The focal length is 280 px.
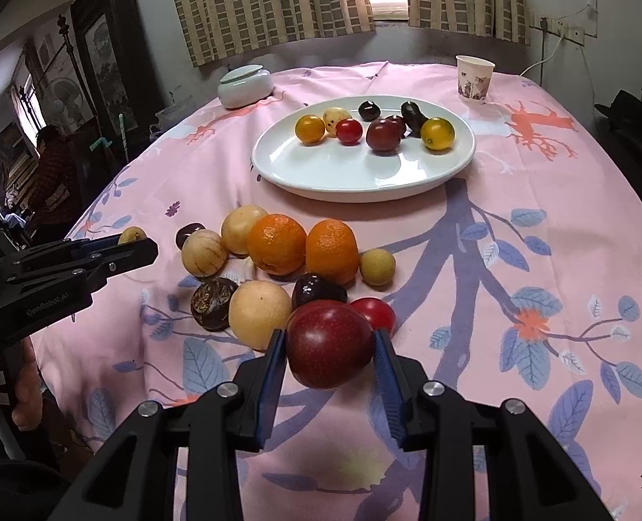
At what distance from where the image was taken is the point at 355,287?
198 mm

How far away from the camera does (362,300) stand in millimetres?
164

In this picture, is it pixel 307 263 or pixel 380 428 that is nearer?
pixel 380 428

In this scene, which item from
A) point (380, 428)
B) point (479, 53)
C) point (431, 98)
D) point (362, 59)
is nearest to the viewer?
point (380, 428)

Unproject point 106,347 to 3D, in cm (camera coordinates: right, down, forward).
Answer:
(-20.3, 8.0, 19.6)

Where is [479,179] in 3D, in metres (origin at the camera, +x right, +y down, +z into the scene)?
(0.163, -0.084, 0.247)

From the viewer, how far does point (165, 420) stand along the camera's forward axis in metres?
0.062

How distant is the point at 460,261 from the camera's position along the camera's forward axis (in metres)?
0.193

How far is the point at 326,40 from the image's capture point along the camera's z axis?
3.103 feet

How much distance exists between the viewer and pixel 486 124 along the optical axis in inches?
12.63

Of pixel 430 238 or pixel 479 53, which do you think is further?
pixel 479 53

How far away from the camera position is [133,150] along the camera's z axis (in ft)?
4.643

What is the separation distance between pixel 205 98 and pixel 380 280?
1650 mm

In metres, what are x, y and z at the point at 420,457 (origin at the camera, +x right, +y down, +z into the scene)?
(0.052, 0.105, 0.115)

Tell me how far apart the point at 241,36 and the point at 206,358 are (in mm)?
1412

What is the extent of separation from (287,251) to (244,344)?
0.072 m

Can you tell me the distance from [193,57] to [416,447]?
163.4 centimetres

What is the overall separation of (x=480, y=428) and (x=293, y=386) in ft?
0.391

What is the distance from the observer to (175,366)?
0.577 ft

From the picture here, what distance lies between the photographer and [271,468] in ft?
0.385

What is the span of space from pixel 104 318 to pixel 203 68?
153.6 centimetres

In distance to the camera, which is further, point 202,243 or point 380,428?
point 202,243

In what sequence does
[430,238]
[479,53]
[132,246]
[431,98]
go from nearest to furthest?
[132,246] → [430,238] → [431,98] → [479,53]
